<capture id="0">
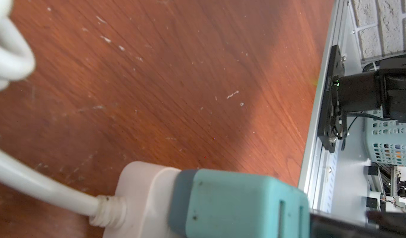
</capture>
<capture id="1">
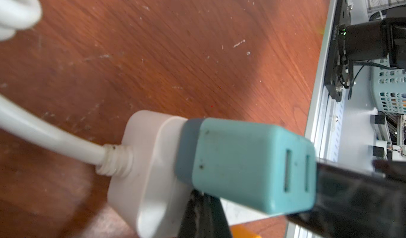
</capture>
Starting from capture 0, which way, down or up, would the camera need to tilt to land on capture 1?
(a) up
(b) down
(b) down
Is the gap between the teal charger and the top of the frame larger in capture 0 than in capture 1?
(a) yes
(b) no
(a) yes
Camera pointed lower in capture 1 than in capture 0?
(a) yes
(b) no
(a) yes
